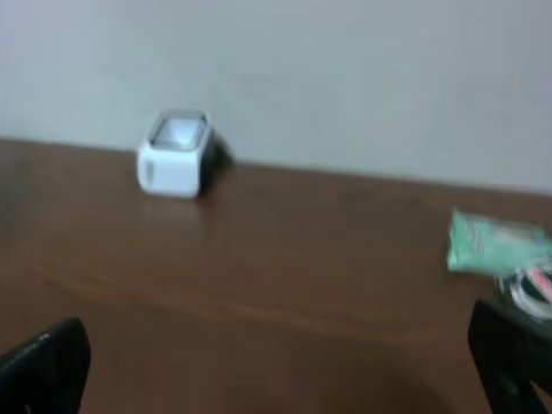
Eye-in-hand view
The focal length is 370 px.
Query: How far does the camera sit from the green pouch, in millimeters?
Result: 391 millimeters
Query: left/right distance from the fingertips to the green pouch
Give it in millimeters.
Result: 237 millimeters to the right
